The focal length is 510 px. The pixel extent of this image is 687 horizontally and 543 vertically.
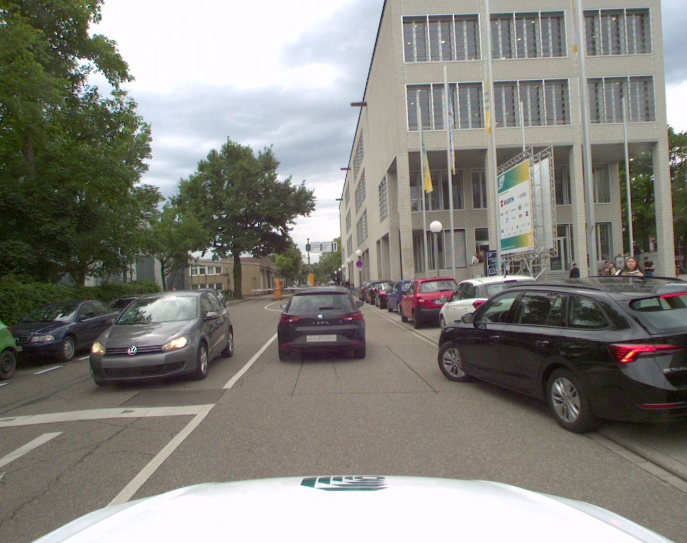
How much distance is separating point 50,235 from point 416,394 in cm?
1673

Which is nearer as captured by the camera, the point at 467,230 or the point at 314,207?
the point at 467,230

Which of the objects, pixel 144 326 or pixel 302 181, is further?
pixel 302 181

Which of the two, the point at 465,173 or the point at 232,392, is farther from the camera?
the point at 465,173

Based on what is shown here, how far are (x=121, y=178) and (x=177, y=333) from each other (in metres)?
16.3

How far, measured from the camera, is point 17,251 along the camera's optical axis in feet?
58.0

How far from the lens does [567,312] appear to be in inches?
210

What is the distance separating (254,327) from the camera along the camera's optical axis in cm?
1739

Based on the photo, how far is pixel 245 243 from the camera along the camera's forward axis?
185 feet

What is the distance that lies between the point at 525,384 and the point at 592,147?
6.33 meters

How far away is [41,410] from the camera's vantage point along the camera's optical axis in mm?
6406

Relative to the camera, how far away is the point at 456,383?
733 cm

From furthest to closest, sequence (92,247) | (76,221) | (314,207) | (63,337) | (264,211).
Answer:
1. (314,207)
2. (264,211)
3. (92,247)
4. (76,221)
5. (63,337)

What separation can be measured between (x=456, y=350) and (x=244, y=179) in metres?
51.0

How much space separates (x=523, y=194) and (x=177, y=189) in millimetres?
52570

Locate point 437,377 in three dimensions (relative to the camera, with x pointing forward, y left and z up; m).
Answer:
(7.96, -1.44, -1.62)

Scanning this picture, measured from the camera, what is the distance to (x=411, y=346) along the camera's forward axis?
37.9 feet

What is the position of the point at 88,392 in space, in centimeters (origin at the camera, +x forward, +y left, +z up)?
(741, 373, -174)

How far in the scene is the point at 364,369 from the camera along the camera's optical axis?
880 cm

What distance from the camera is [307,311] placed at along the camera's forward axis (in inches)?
371

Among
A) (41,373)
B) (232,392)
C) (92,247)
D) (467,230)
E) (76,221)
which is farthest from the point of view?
(467,230)

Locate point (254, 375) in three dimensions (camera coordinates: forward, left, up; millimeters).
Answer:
(8292, 1457, -1670)

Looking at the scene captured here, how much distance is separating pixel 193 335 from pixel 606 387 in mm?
5880
